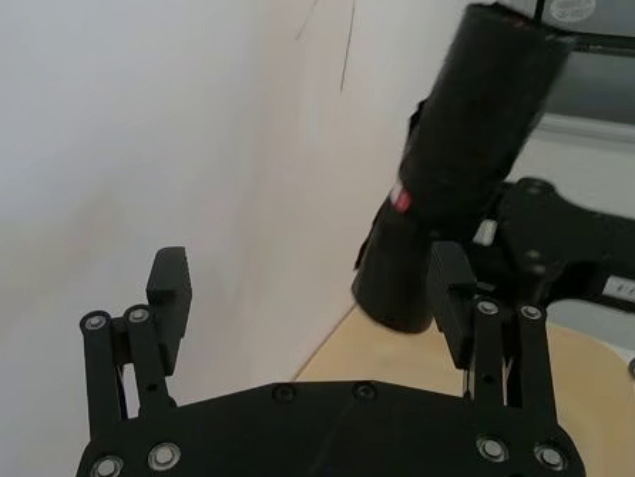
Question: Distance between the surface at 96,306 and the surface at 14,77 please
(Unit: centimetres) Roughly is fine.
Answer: around 11 cm

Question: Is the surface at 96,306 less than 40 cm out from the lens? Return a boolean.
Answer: true

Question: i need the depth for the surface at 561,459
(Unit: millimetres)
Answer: around 106 mm

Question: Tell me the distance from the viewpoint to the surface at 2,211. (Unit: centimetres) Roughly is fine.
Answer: around 20 cm

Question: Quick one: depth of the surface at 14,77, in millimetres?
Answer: around 187 mm

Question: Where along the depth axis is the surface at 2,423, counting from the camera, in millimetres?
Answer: around 214 mm

